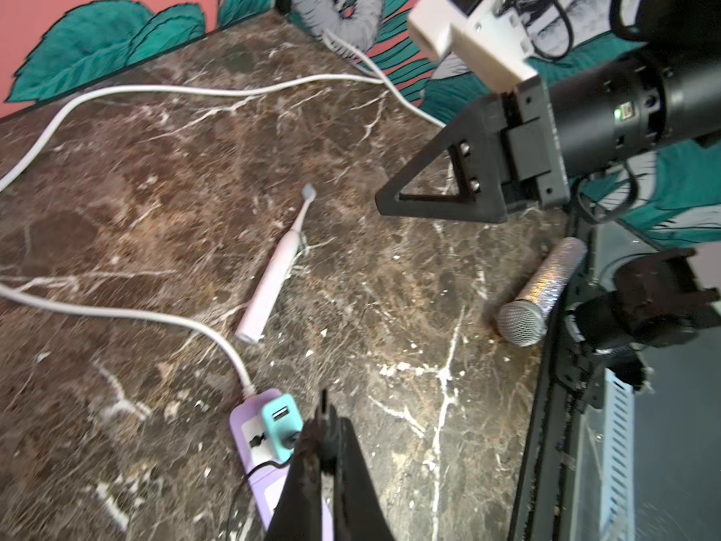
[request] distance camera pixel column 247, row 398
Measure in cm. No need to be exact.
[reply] 28 cm
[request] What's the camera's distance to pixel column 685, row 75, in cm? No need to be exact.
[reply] 16 cm
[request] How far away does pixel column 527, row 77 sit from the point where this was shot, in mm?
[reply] 164 mm
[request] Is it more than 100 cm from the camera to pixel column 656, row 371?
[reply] nope
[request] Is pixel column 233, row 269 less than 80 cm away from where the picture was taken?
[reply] yep
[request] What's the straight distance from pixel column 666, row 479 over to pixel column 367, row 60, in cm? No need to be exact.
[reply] 76 cm
